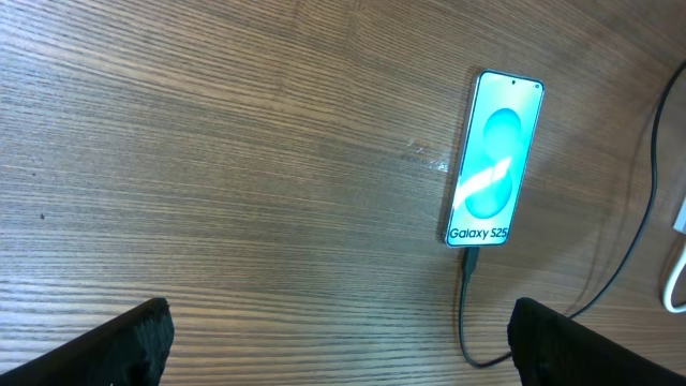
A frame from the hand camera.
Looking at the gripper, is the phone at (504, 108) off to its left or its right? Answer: Right, I think.
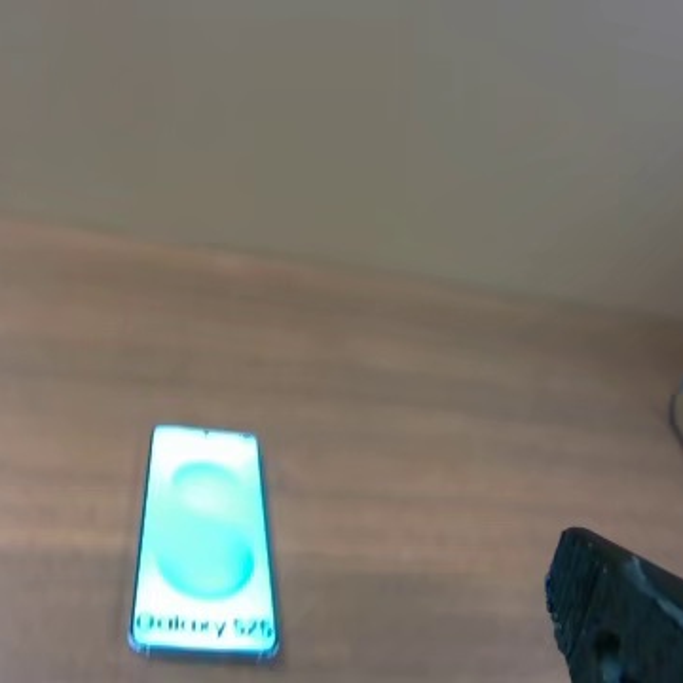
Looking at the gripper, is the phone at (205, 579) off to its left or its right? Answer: Left, I think.
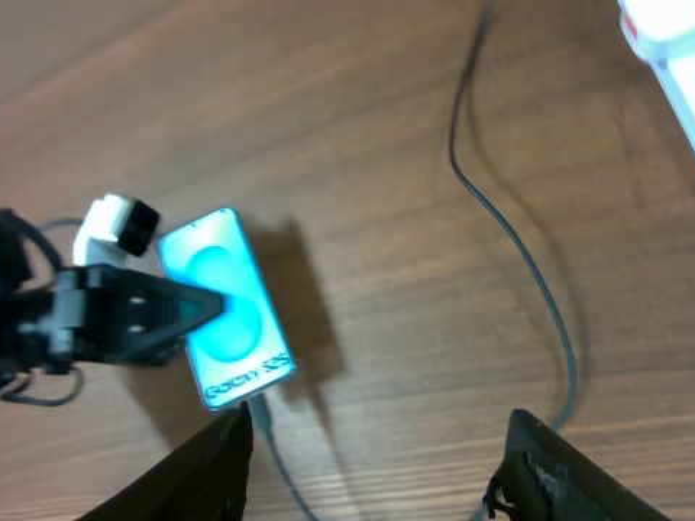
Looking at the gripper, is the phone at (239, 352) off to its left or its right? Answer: Left, I think.
